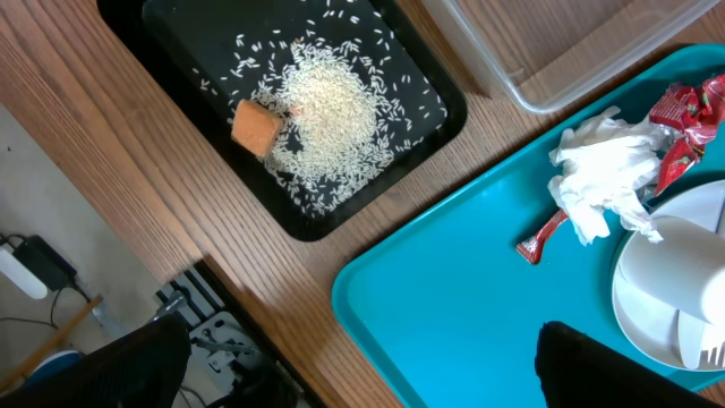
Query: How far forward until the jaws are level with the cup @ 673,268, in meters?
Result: 0.168 m
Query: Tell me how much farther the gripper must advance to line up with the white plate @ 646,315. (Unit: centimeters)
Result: 20.1 cm
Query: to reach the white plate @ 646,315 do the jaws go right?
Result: yes
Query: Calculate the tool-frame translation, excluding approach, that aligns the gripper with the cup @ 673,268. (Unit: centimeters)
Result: right 24.7 cm, then down 10.0 cm
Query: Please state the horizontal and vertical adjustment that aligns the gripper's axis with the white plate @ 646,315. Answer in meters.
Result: right 0.276 m, then down 0.181 m
